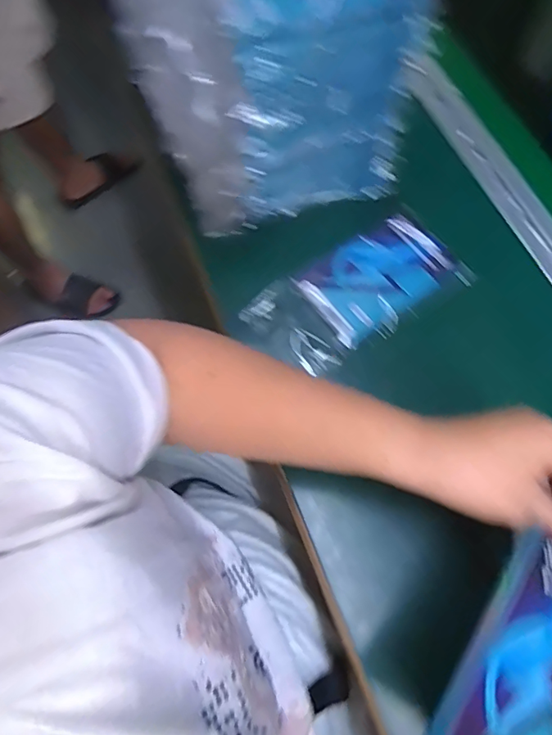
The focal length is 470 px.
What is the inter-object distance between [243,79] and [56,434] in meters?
0.259

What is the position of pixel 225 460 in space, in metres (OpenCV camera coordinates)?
(-0.056, 0.104, 0.530)

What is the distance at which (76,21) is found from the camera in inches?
34.97

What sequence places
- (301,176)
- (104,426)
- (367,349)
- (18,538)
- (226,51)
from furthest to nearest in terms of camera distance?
(367,349)
(301,176)
(226,51)
(104,426)
(18,538)

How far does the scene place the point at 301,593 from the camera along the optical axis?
0.410 metres

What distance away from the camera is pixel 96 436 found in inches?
9.88

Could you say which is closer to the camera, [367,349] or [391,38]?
[391,38]

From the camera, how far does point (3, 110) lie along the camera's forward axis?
0.775m

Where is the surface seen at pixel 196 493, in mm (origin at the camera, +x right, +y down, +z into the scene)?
(-71, 113, 423)

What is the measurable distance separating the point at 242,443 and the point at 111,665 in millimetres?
150

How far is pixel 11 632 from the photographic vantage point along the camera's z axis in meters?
0.167

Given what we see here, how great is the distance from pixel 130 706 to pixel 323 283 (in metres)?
0.333

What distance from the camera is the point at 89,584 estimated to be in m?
0.197

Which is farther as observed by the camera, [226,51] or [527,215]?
[527,215]

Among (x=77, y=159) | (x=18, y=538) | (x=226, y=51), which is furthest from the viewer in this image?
(x=77, y=159)

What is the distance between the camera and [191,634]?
23.6cm

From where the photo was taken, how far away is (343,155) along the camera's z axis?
1.362ft

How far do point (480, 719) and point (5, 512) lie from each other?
24.0 cm

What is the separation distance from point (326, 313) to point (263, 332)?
58 mm

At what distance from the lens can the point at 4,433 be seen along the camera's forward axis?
0.610 ft

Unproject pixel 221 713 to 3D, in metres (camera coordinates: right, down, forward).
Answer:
(-0.027, 0.173, 0.236)

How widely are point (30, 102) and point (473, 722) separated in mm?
972

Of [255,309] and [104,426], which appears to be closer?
[104,426]
